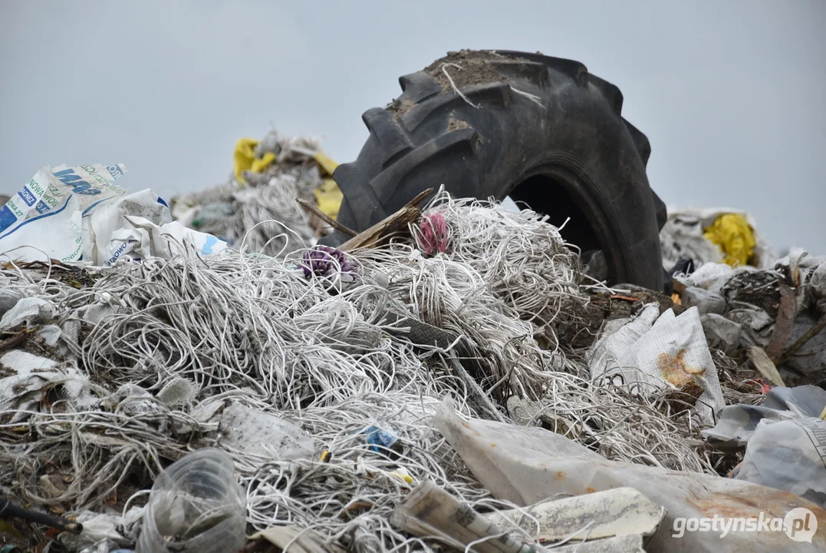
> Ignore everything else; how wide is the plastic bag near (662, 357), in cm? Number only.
44
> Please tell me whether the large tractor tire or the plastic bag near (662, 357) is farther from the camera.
large tractor tire
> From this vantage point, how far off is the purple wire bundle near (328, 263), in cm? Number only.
398
